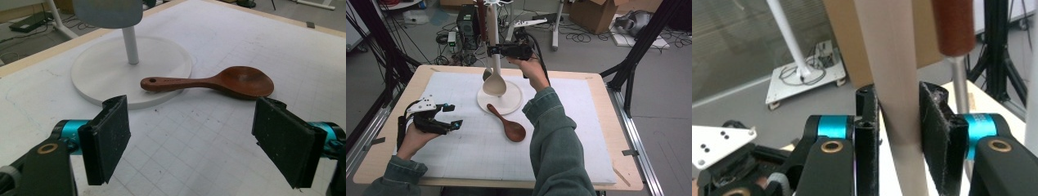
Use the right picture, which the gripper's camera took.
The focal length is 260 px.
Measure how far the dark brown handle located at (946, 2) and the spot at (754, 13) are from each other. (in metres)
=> 2.53 metres
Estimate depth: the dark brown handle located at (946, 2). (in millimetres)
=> 111 millimetres
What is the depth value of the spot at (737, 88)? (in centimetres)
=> 261 centimetres
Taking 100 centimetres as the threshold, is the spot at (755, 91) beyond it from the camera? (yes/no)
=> Yes
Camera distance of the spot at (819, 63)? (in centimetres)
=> 229 centimetres
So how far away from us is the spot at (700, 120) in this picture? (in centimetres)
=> 230 centimetres
